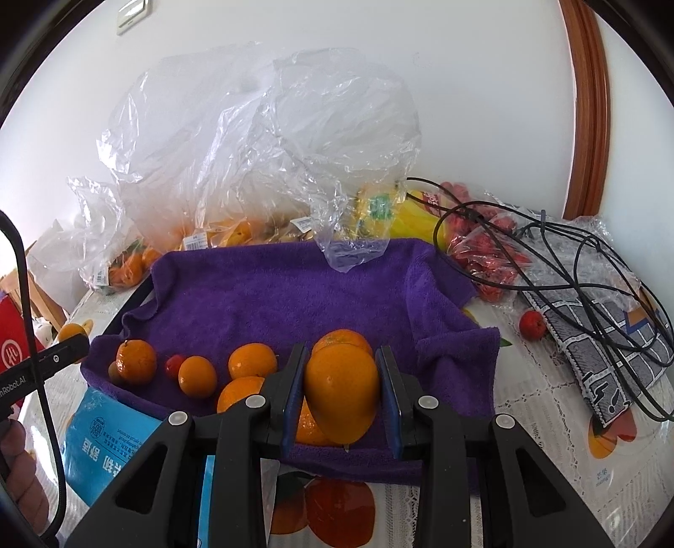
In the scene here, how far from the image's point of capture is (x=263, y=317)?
0.238 metres

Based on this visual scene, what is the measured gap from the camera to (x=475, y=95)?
10.83 inches

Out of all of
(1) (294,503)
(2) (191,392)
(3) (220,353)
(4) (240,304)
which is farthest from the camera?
(4) (240,304)

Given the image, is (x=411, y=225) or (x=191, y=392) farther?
(x=411, y=225)

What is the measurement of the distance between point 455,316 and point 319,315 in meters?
0.119

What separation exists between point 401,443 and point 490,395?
122 millimetres

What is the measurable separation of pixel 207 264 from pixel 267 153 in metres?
0.160

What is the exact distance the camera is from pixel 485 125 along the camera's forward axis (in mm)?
303

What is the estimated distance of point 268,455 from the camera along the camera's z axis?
0.064 meters

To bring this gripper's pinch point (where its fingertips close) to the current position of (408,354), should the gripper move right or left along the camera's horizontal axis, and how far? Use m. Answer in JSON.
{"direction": "right", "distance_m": 0.050}

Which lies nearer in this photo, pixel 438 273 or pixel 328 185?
pixel 328 185

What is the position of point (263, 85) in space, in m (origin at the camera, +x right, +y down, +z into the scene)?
(-0.078, -0.200, 0.192)

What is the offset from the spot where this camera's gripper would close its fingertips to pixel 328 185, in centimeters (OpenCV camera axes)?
(-1.0, -10.6, 4.0)

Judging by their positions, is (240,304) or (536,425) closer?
(536,425)

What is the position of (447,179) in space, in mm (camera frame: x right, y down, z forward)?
(170, -173, 367)

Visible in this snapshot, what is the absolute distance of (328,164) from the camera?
210mm

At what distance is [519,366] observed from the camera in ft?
0.545

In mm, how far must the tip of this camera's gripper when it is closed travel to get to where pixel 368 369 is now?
32

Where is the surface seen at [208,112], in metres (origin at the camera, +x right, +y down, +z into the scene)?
(-0.130, -0.170, 0.185)

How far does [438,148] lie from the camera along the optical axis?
0.338 m

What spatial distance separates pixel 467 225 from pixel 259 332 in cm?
24.3

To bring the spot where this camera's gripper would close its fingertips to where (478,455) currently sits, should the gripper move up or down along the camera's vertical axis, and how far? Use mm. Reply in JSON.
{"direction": "down", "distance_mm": 17}

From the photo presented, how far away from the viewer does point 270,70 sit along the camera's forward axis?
187mm

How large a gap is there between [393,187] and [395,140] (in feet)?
0.197

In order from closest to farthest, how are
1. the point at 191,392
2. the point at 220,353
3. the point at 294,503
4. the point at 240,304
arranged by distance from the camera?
1. the point at 294,503
2. the point at 191,392
3. the point at 220,353
4. the point at 240,304

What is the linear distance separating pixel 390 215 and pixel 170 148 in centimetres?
24.0

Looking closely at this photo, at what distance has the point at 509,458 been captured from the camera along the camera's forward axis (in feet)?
0.157
